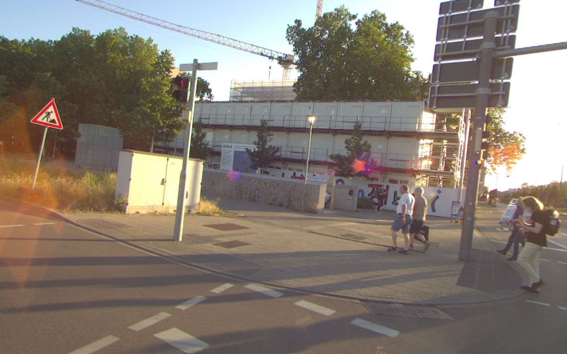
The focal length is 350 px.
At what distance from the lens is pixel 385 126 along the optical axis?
2952 centimetres

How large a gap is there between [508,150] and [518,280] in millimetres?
48344

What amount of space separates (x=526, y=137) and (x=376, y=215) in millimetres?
39376

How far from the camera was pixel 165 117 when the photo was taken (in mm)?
14620

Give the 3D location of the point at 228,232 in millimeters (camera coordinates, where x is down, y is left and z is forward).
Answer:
(1447, 1498, 9631)

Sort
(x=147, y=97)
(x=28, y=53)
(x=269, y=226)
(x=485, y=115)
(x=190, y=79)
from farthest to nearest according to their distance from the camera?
(x=28, y=53)
(x=147, y=97)
(x=269, y=226)
(x=485, y=115)
(x=190, y=79)

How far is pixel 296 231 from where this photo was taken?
11280 mm

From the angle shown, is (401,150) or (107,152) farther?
(107,152)

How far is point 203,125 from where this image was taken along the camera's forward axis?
131ft

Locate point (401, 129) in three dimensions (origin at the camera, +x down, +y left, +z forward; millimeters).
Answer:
(-3719, -9597, 28761)

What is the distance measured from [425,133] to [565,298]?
2262cm

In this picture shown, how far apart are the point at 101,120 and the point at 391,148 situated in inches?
2072

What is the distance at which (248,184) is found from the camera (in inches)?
802

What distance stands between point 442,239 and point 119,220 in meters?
11.1

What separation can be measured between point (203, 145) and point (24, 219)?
2940 cm

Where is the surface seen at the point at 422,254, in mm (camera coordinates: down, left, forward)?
(2016, -3762, 9605)

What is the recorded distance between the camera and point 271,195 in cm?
1944

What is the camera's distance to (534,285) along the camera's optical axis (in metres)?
6.56

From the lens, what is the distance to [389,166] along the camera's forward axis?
29.3 m

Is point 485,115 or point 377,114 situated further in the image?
point 377,114

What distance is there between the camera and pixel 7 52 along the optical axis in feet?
188

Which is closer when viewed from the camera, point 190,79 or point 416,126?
point 190,79

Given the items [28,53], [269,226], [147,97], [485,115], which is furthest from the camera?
[28,53]
